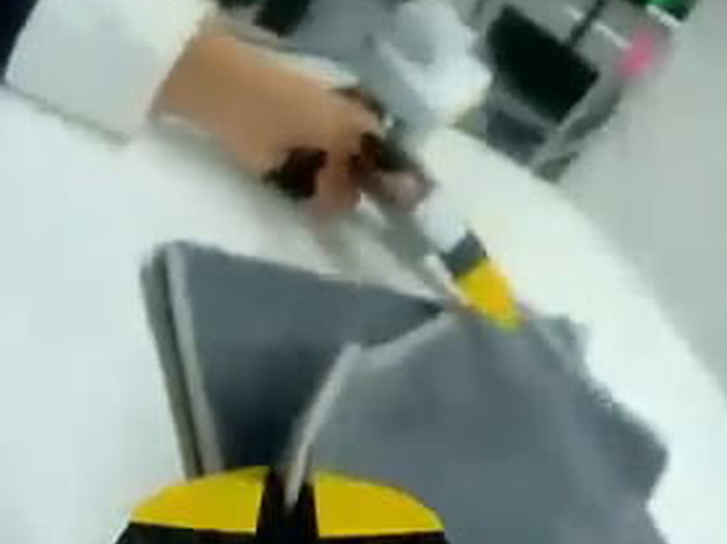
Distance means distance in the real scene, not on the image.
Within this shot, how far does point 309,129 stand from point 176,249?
12.3cm

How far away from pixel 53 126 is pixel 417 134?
205 millimetres

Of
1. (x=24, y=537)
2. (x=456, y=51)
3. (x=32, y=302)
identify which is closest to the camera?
(x=24, y=537)

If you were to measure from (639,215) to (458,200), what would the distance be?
2.69m

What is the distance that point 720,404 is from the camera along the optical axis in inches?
31.98

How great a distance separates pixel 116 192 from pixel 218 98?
0.09 m

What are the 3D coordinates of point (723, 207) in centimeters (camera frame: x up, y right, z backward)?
(28.0, 194.9, -251.2)

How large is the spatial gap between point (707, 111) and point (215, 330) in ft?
10.30

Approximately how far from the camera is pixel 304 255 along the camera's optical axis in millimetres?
315

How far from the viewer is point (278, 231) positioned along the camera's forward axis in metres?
0.32

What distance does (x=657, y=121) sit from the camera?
272.3 cm

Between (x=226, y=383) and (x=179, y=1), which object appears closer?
(x=226, y=383)

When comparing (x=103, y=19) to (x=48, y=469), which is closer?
(x=48, y=469)

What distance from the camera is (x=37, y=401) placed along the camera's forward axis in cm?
15.0

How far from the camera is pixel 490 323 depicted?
1.120 ft

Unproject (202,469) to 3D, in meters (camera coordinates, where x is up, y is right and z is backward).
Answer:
(-0.067, -0.051, -0.172)

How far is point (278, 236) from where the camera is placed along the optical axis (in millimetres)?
312

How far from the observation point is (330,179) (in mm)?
338

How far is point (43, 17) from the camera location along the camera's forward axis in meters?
0.22

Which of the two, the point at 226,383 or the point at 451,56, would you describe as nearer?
the point at 226,383

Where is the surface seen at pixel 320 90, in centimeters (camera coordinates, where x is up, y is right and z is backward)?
(10.5, -2.3, -30.8)

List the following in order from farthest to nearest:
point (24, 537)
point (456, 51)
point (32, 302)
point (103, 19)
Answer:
point (456, 51) → point (103, 19) → point (32, 302) → point (24, 537)

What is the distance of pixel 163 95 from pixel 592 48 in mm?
4032
